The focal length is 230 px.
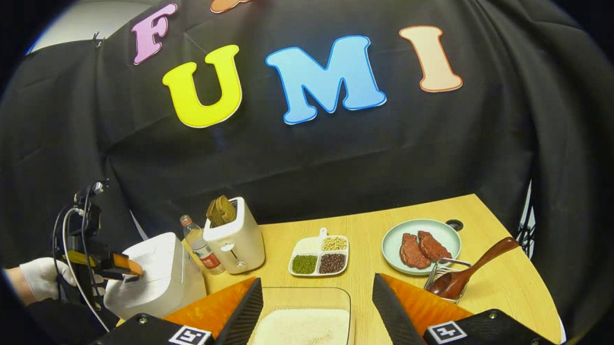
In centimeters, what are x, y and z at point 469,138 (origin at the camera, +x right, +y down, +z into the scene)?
(60.1, -15.6, 67.0)

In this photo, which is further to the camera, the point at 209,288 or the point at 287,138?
the point at 287,138

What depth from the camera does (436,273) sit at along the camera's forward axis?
0.34 metres

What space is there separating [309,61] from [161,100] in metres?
0.59

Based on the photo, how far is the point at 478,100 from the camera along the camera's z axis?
24.19 inches

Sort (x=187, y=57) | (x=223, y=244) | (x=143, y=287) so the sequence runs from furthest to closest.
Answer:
(x=187, y=57)
(x=223, y=244)
(x=143, y=287)

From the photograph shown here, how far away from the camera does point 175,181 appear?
832mm

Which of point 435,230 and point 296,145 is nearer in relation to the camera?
point 435,230

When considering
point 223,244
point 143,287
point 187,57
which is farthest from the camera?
point 187,57

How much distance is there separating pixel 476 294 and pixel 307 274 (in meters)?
0.41

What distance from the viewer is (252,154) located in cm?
77.5

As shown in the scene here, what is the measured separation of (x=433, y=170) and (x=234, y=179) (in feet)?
2.43

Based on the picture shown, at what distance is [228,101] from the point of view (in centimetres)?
70.6

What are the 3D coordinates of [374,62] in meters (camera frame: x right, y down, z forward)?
(0.221, -0.422, 0.644)

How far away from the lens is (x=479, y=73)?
577 millimetres

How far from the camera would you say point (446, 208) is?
0.61 metres

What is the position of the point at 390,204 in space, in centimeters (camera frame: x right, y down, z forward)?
(31.4, 13.1, 79.2)

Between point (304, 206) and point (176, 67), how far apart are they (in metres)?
0.80

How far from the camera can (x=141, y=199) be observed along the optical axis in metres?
0.83

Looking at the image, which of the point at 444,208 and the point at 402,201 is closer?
the point at 444,208

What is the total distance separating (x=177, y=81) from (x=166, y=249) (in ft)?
2.18

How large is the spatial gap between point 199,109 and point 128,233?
0.82 metres

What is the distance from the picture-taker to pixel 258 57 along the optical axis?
26.05 inches
